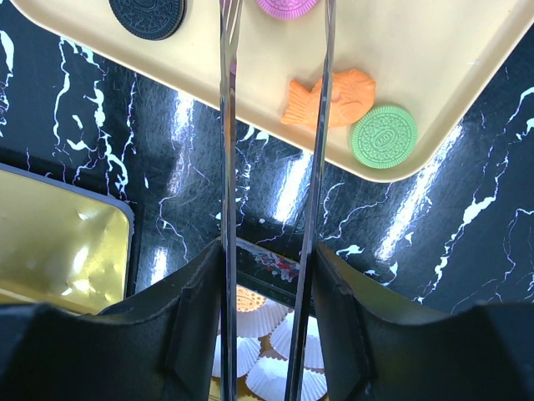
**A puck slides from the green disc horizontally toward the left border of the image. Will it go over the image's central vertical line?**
Yes

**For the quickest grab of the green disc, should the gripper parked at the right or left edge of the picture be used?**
Right

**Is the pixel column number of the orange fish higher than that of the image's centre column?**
Yes

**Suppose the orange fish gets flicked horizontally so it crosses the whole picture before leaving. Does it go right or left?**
Left

